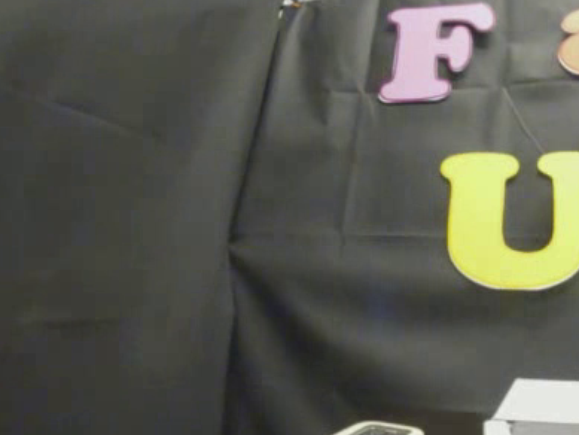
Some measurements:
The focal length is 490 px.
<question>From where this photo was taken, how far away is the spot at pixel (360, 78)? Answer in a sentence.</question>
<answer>In this image, the depth of the spot at pixel (360, 78) is roughly 122.8 centimetres.</answer>
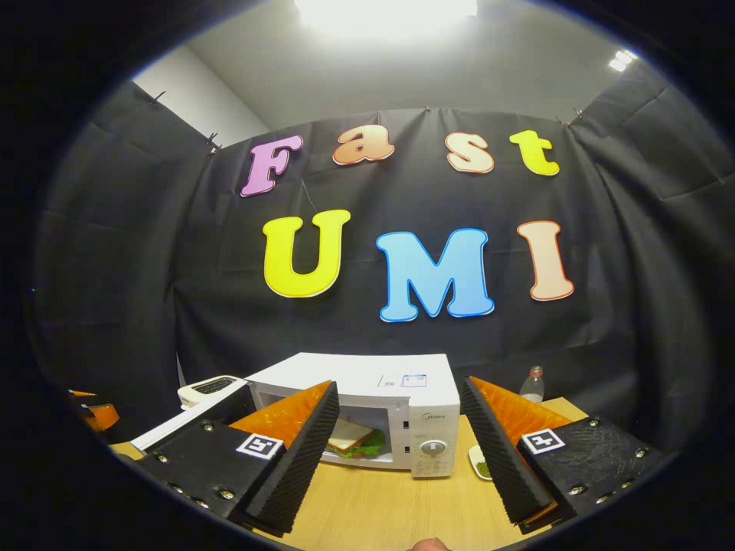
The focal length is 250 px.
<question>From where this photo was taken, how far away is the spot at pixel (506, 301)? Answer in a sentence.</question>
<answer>In this image, the depth of the spot at pixel (506, 301) is roughly 63.1 centimetres.</answer>
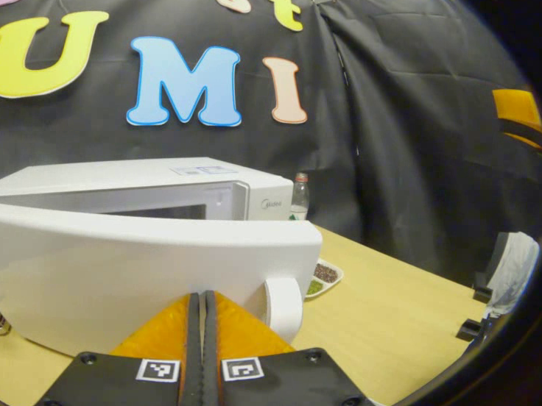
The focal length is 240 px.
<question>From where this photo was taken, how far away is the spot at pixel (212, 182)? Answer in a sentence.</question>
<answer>In this image, the depth of the spot at pixel (212, 182) is roughly 27.3 centimetres.</answer>
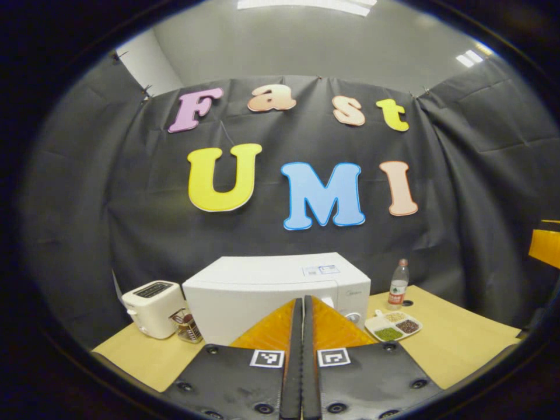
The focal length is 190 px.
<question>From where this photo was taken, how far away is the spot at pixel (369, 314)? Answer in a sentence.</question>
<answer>In this image, the depth of the spot at pixel (369, 314) is roughly 52.8 centimetres.</answer>
